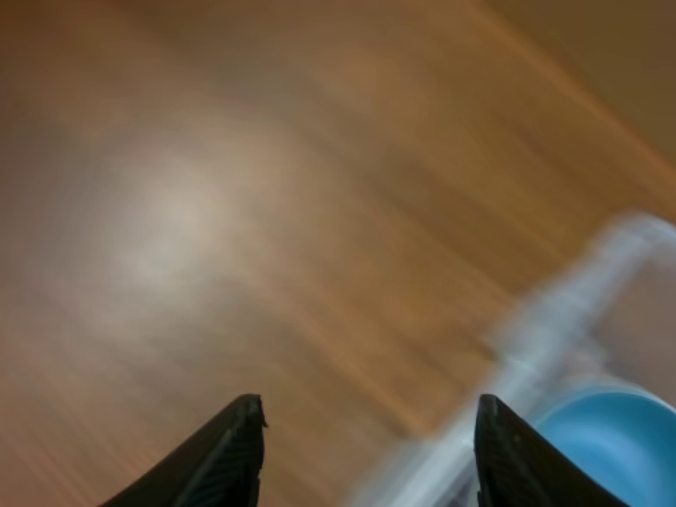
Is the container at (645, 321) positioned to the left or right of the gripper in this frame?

Right, as far as I can tell.

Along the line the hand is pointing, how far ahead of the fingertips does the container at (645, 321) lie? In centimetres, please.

Something like 26.8 cm.

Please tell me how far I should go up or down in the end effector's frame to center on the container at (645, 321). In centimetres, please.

It's 16.0 cm down.

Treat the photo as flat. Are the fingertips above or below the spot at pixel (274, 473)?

The fingertips appear above the spot at pixel (274, 473) in the photo.

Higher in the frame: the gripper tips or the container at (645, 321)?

In the frame, the container at (645, 321) appears higher than the gripper tips.

